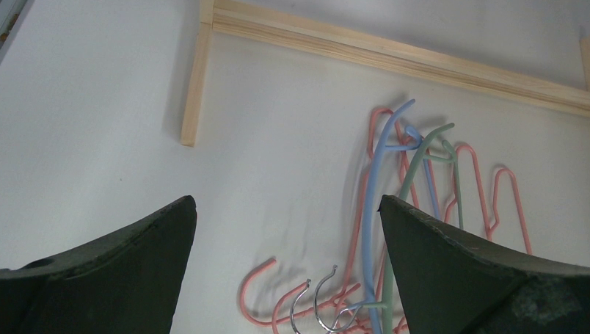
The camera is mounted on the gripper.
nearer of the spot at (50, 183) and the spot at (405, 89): The spot at (50, 183)
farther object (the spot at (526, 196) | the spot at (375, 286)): The spot at (526, 196)
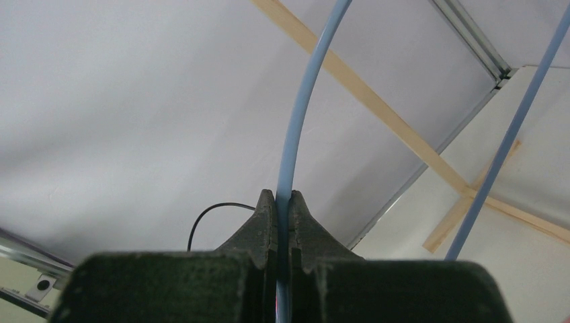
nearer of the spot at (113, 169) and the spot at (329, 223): The spot at (113, 169)
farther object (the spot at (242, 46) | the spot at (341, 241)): The spot at (341, 241)
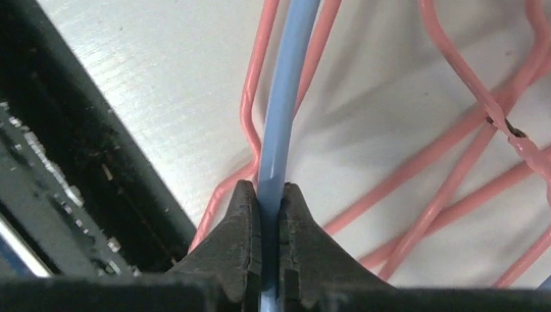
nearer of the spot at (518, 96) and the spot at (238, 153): The spot at (518, 96)
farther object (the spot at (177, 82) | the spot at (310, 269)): The spot at (177, 82)
